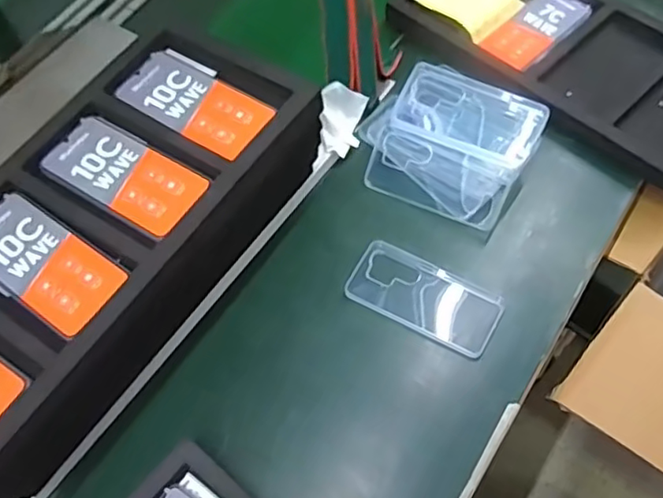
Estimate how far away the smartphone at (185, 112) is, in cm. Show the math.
Edge pixels: (137, 68), (255, 137)
Actual size parallel to the image plane ≈ 14.1 cm
Size in pixels = √((255 - 137)² + (137 - 68)²) = 137 px
Focal length ≈ 590 px
Distance from the camera = focal length × actual size / size in pixels = 590 × 14.1 / 137 = 60.7 cm
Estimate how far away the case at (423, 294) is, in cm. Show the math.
Edge pixels: (356, 264), (493, 333)
Actual size parallel to the image plane ≈ 17.7 cm
Size in pixels = √((493 - 356)² + (333 - 264)²) = 153 px
Distance from the camera = focal length × actual size / size in pixels = 590 × 17.7 / 153 = 68.3 cm
